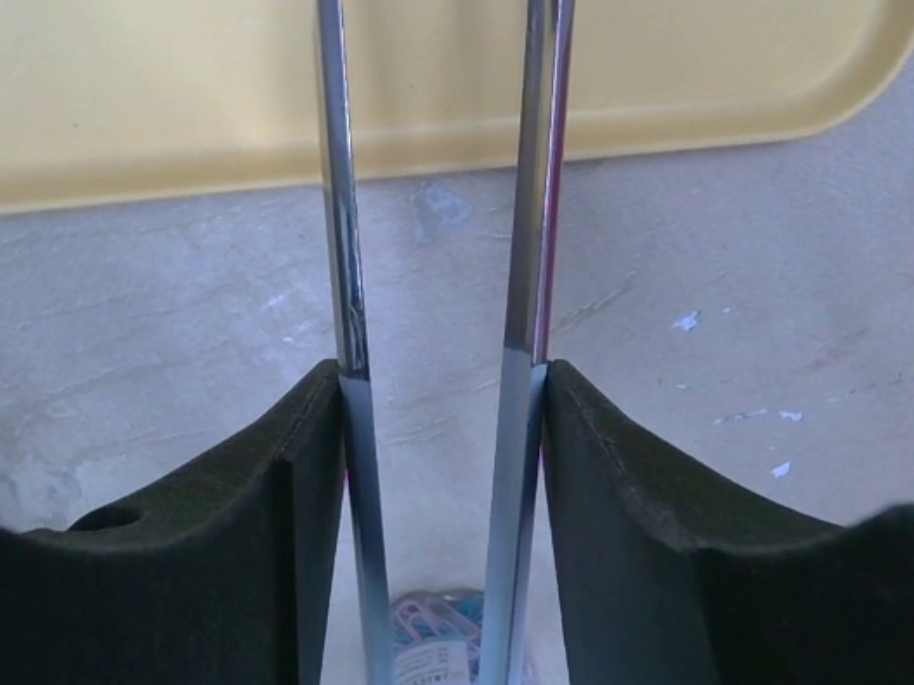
Seen from the camera, the yellow plastic tray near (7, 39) lies at a depth of 17.9 cm.
